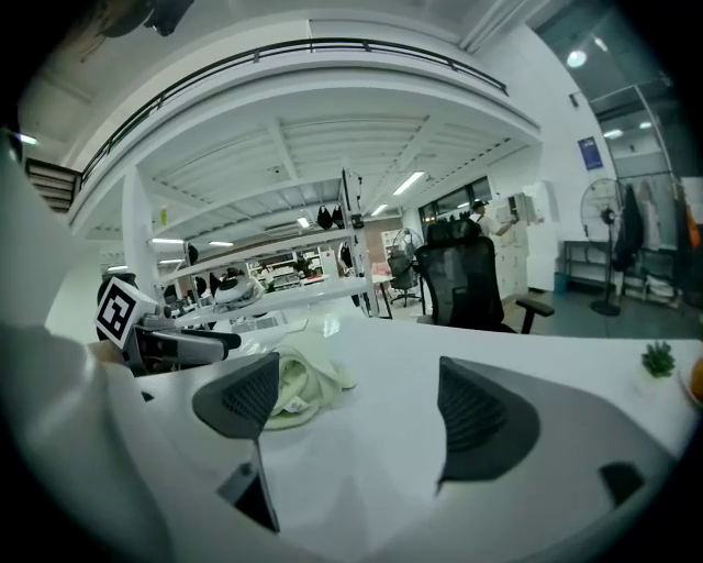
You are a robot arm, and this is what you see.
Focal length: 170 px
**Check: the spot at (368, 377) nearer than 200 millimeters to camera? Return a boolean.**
False

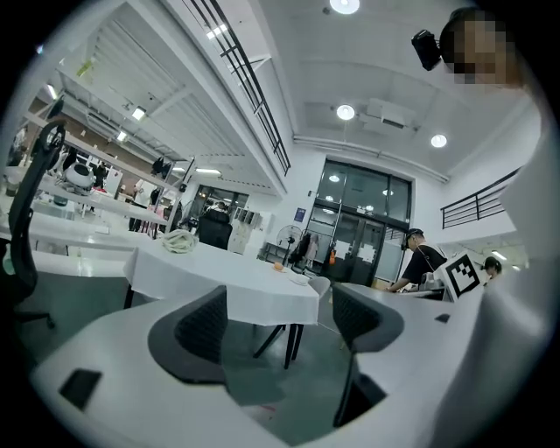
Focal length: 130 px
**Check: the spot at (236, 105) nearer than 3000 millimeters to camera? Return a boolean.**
True

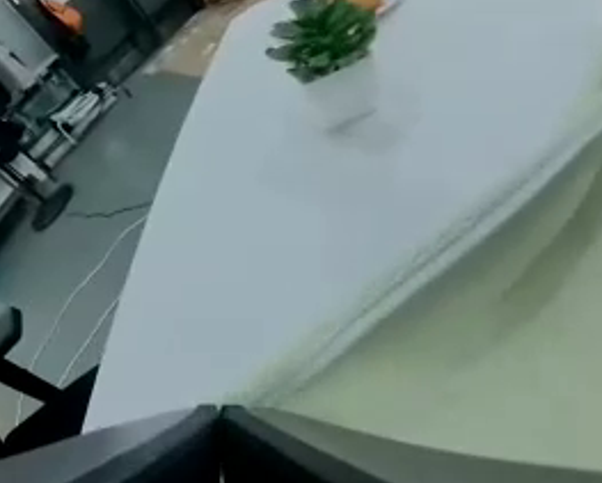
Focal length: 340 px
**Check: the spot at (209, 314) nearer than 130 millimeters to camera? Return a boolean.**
False

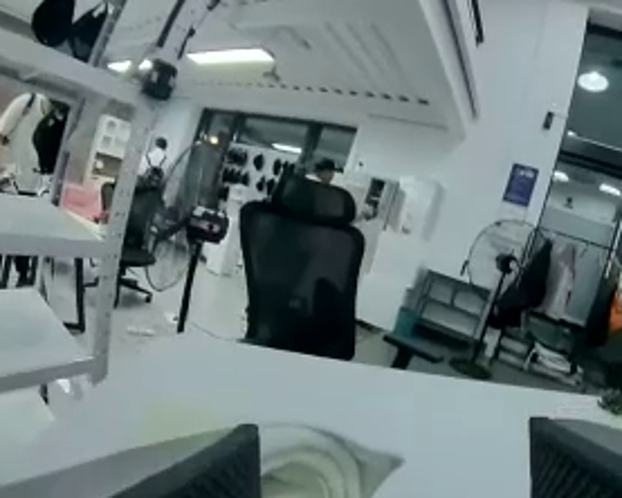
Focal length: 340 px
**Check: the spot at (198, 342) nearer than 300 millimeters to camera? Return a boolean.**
False

